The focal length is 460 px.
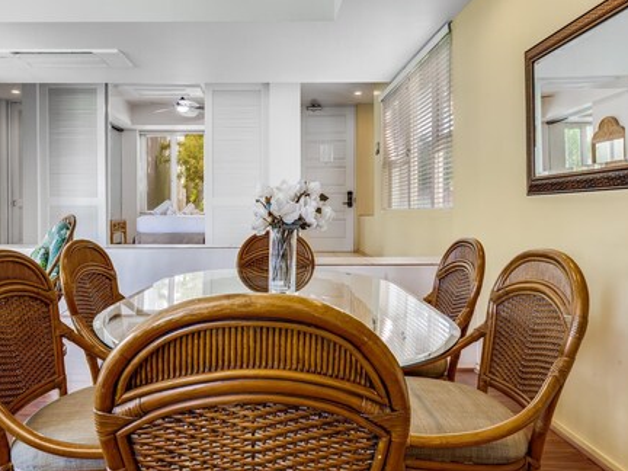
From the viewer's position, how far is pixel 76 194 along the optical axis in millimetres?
5599

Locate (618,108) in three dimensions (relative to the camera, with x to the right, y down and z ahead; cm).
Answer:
(110, -47, 176)

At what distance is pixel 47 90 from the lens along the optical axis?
215 inches

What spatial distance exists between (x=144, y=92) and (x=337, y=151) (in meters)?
3.05

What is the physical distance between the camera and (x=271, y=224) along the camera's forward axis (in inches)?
68.5

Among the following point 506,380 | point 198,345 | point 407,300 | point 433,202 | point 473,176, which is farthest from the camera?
point 433,202

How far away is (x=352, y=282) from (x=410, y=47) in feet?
8.54

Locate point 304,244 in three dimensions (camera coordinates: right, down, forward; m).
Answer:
(-0.06, 0.05, 2.72)

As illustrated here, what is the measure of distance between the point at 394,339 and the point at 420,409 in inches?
10.1

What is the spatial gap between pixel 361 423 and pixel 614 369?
1740mm

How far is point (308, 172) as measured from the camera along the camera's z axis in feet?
23.9

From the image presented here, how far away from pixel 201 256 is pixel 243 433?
330cm

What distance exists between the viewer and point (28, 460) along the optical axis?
1106 millimetres

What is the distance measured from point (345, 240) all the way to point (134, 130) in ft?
13.1

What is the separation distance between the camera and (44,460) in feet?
3.58

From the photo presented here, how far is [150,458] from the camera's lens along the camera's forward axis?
0.63 meters

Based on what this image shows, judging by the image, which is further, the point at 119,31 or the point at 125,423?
the point at 119,31

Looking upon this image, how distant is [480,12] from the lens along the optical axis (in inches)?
113

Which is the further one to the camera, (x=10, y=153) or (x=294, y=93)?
(x=10, y=153)

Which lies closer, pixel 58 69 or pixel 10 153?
pixel 58 69

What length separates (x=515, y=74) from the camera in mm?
2540

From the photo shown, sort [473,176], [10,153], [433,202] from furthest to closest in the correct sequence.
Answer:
[10,153], [433,202], [473,176]

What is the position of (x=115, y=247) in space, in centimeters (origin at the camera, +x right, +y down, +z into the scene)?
(-174, 11, 393)
